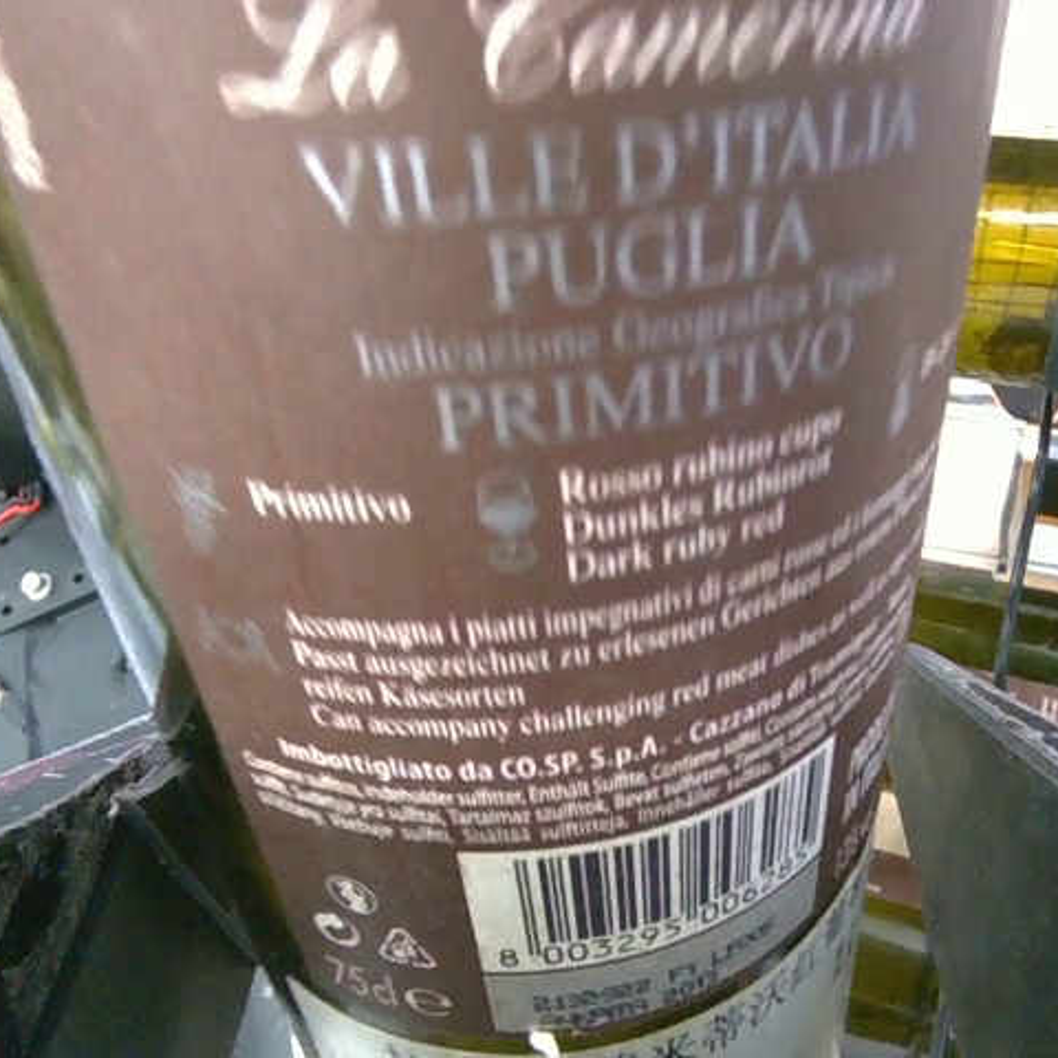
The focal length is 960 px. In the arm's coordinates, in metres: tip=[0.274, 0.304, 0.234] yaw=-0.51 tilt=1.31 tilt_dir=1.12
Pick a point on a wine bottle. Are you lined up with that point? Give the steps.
Wine bottle: pixel (468, 281)
Going straight down, the gripper lands at: (596, 666)
Gap right in the picture ≈ 0.019 m (measured in the arm's xy plane; from this camera angle, the point appears left of the landing spot)
Gap up in the picture ≈ -0.012 m (measured in the arm's xy plane; from this camera angle, the point appears above the landing spot)
Picture right, in the arm's axes = (cos(yaw), sin(yaw)) = (cos(-0.51), sin(-0.51)) = (0.873, -0.488)
Picture up, in the arm's axes = (-sin(yaw), cos(yaw)) = (0.488, 0.873)
Move = gap right × picture right + gap up × picture up = 0.019 × (0.873, -0.488) + (-0.012) × (0.488, 0.873) = (0.011, -0.020) m
New position = tip + move = (0.274, 0.304) + (0.011, -0.020) = (0.285, 0.284) m
Distance to move = √(0.011² + (-0.020)²) = 0.023 m
Lined up (within 0.02 m)? 0.023 ≥ 0.02, so no
